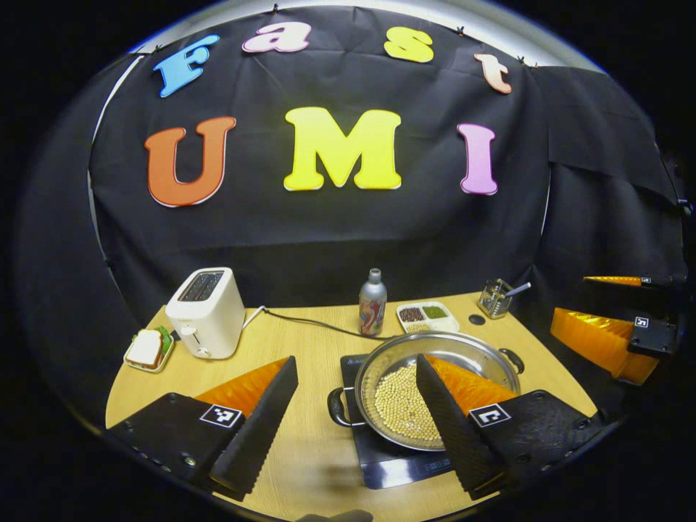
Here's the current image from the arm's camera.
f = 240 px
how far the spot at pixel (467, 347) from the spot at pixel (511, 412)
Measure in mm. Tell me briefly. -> Around 333 mm, point to point.
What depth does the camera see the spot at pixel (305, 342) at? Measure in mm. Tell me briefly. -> About 510 mm from the camera.
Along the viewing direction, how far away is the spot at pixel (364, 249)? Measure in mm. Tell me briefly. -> I'd estimate 627 mm.
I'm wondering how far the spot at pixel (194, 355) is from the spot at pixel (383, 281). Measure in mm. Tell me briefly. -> About 564 mm apart.
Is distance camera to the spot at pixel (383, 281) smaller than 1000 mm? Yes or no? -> yes
